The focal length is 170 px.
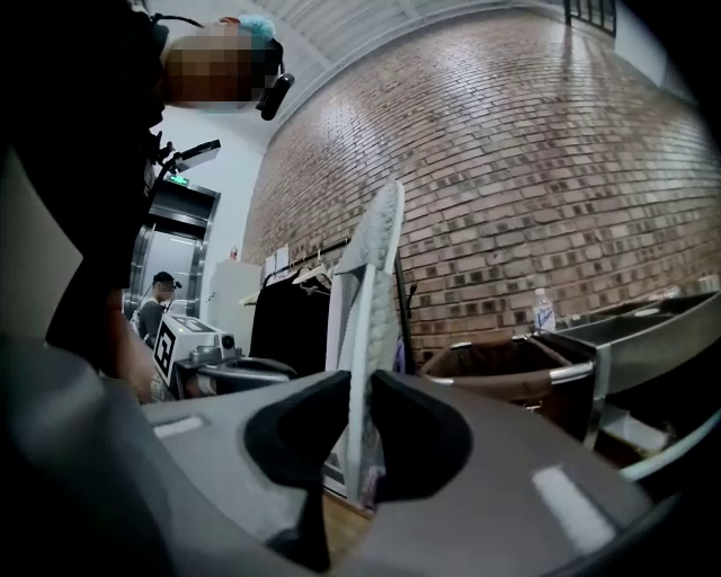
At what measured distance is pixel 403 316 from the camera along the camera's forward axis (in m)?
0.53

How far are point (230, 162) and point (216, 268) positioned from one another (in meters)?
2.25

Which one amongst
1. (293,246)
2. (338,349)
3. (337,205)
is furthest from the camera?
(293,246)

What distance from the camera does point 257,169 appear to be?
2.56 metres

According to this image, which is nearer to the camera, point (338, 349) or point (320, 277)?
point (338, 349)

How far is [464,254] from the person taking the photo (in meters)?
0.64

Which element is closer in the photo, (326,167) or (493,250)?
(493,250)

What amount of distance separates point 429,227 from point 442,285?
280 mm

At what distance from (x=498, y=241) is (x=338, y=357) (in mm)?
717

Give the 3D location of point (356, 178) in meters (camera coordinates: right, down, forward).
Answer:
(-0.039, -0.751, 1.047)

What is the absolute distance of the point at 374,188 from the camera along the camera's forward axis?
948 millimetres

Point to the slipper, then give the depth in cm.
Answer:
(372, 303), 11.4 cm

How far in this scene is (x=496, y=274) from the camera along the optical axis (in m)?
0.56

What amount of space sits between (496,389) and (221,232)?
10.294ft

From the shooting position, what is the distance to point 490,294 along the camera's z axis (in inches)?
22.33

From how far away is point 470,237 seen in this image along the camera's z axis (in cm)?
63.0

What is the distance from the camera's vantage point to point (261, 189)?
7.209 ft

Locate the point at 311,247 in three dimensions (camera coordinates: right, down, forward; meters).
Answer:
(-0.377, -0.305, 1.219)

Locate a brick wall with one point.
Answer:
(507,170)
